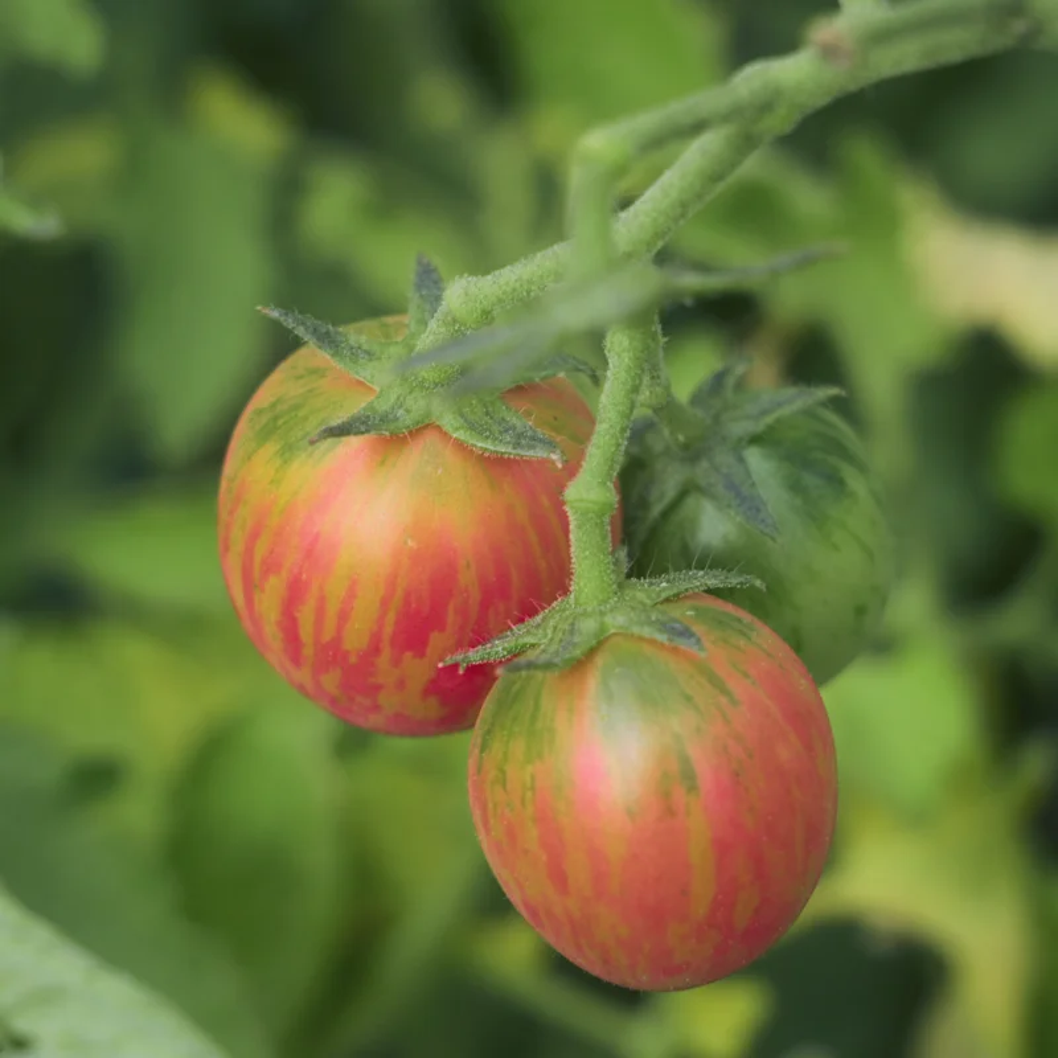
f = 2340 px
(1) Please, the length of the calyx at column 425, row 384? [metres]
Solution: Estimated 0.031 metres.
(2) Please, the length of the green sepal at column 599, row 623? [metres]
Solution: Estimated 0.030 metres.
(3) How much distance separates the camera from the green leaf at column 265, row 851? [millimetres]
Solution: The camera is 372 millimetres from the green leaf at column 265, row 851.
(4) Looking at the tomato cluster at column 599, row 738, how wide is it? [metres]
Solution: Roughly 0.067 metres.
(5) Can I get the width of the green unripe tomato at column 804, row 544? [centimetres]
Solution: It's about 3.0 centimetres across.
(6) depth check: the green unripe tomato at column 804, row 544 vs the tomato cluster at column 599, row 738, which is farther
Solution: The green unripe tomato, it's more distant.
